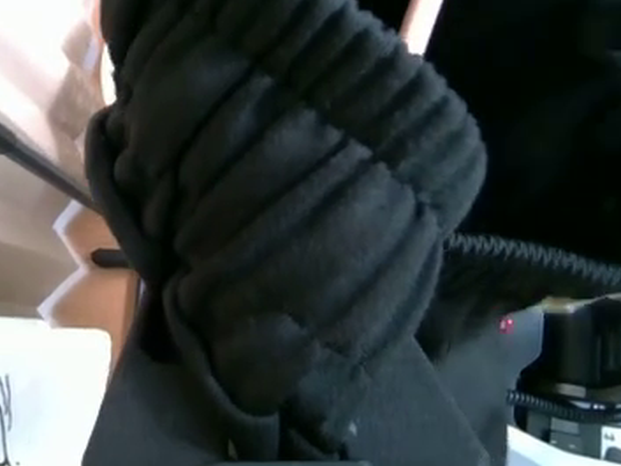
From the lens, the point at (64, 46) is about 120 centimeters away.
The distance of the point at (20, 238) from the point at (69, 315) is about 29 centimeters.
The point at (39, 233) sits 111 centimeters from the camera.
